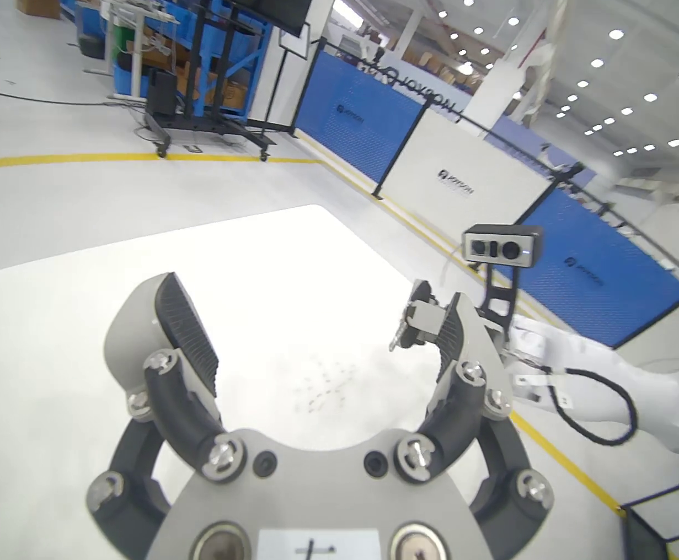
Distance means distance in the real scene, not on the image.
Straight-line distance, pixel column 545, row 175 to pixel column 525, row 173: 0.19m.
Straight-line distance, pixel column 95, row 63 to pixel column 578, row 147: 8.24m.
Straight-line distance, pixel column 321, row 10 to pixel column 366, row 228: 2.39m.
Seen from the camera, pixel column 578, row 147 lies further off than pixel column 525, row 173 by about 2.95m.
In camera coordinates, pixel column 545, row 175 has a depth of 2.46m.
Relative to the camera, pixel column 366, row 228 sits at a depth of 2.52m.
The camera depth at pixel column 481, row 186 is 2.68m.
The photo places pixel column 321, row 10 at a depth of 2.60m.
